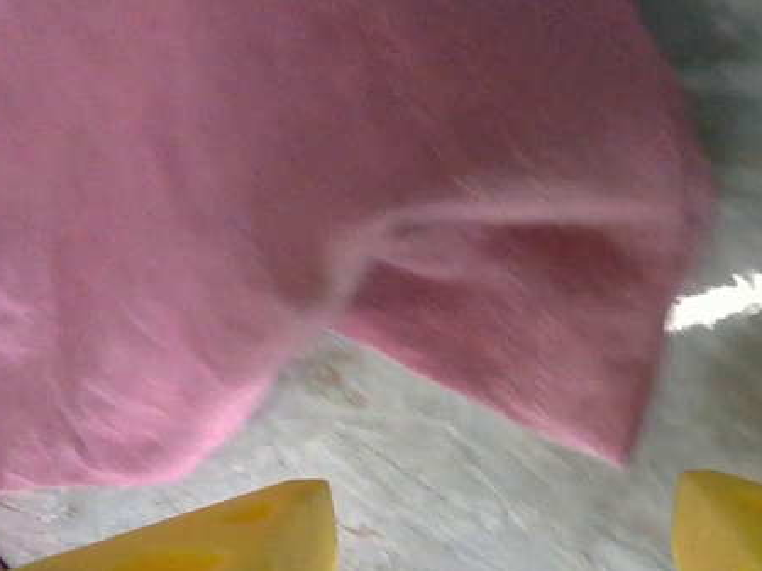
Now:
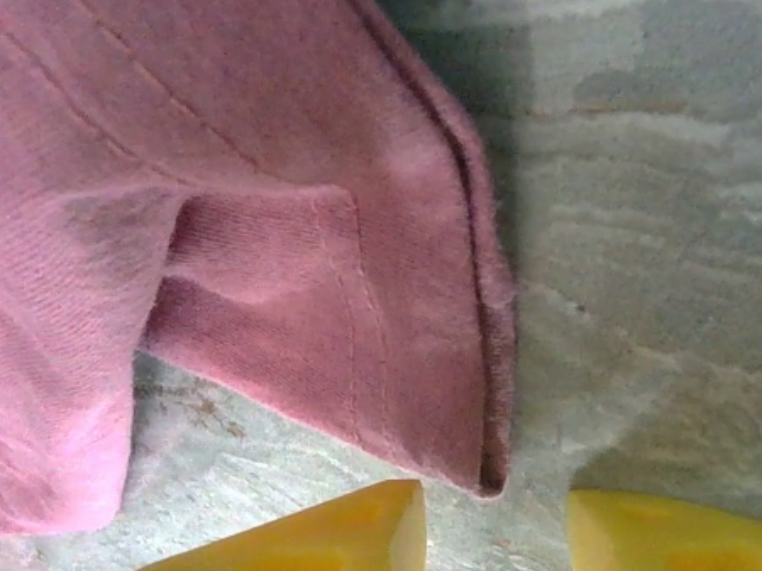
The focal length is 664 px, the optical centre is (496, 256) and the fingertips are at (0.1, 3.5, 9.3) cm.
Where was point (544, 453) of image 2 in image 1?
[671, 432]
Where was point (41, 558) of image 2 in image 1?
[71, 515]
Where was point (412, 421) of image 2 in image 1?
[567, 398]
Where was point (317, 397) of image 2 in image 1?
[475, 372]
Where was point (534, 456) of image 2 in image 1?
[662, 435]
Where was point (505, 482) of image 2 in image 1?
[637, 456]
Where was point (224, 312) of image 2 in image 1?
[399, 288]
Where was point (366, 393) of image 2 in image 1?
[530, 376]
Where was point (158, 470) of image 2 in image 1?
[252, 434]
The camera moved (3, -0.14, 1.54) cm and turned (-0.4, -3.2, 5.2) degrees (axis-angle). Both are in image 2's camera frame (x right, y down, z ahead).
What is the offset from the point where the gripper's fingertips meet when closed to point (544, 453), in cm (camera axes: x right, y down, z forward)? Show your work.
In image 1: (671, 432)
Lens distortion: small
Without the rotation = (671, 432) rotated by (0.4, 3.2, -5.2) degrees = (726, 412)
Disparity in x = 726 − 544 = 182 px
Pixels from centre = 726 − 496 = 230 px
Depth = (focal length × move right − pixels from centre × move ahead) ÷ disparity = (664 × 3 − 230 × 1.54) ÷ 182 = (1992 − 354.2) ÷ 182 = 1637.8 ÷ 182 = 9.0 cm
Right of the camera = (x − centre x) × depth ÷ focal length = (544 − 496) × 9.0 ÷ 664 = 0.7 cm
Down from the camera = (y − centre y) × depth ÷ focal length = (453 − 256) × 9.0 ÷ 664 = 2.7 cm
Offset = (right, down, depth) − fingertips = (0.7, 2.7, 9.0) − (0.1, 3.5, 9.3) = (0.6, -0.8, -0.3) cm
Is that point where the fingertips would close? yes
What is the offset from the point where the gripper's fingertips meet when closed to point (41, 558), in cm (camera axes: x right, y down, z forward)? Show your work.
In image 1: (71, 515)
Lens distortion: small
Without the rotation = (71, 515) rotated by (0.4, 3.2, -5.2) degrees = (146, 536)
Disparity in x = 146 − 41 = 105 px
Pixels from centre = 146 − 496 = -350 px
Depth = (focal length × move right − pixels from centre × move ahead) ÷ disparity = (664 × 3 − (-350) × 1.54) ÷ 105 = (1992 − (-539)) ÷ 105 = 2531 ÷ 105 = 24.1 cm
Right of the camera ≈ -16.8 cm
Down from the camera ≈ 11.1 cm
Offset = (right, down, depth) − fingertips = (-16.8, 11.1, 24.1) − (0.1, 3.5, 9.3) = (-16.9, 7.6, 14.8) cm
Is that point where the fingertips would close? no
